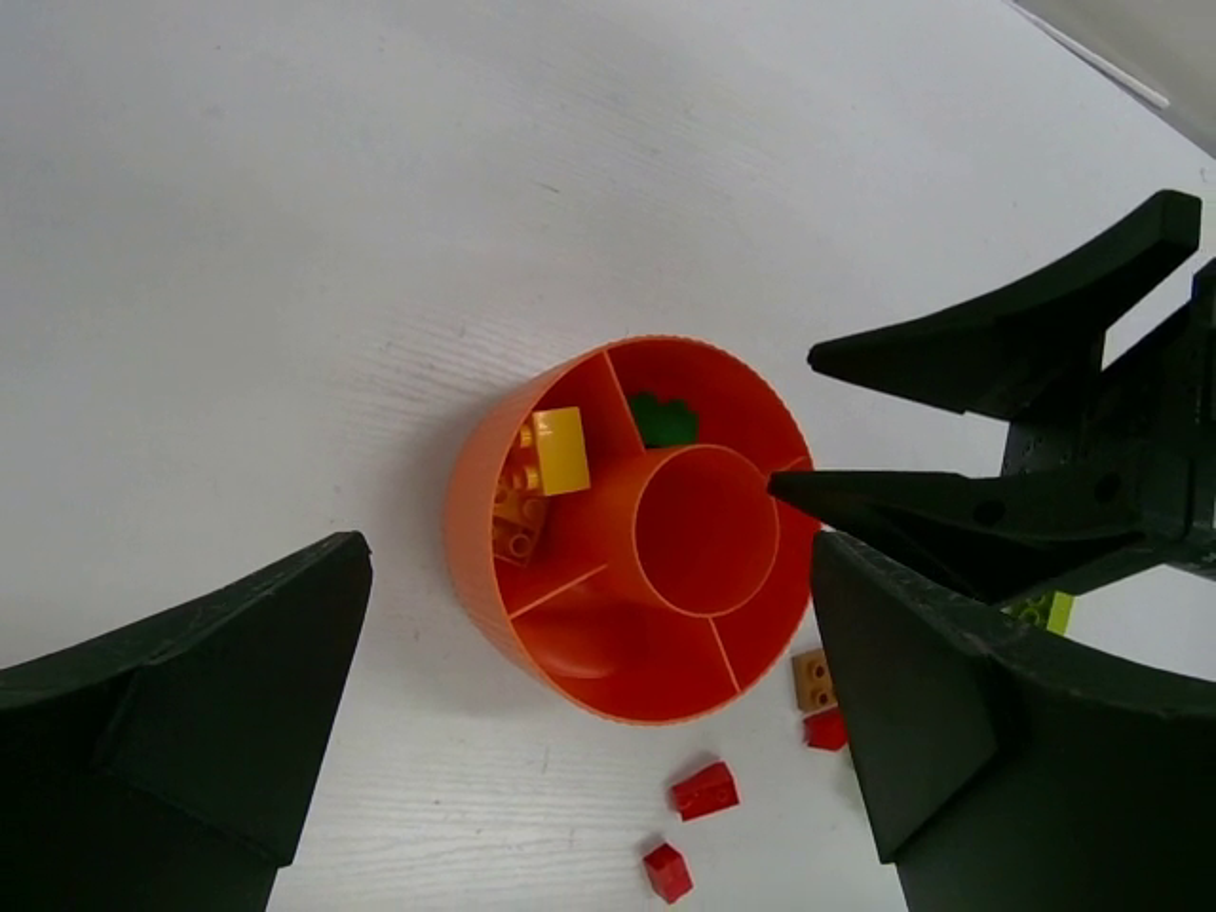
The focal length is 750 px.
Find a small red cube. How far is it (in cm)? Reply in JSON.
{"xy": [707, 793], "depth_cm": 38.3}
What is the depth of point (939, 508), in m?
0.210
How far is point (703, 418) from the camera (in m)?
0.339
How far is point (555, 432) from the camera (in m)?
0.276
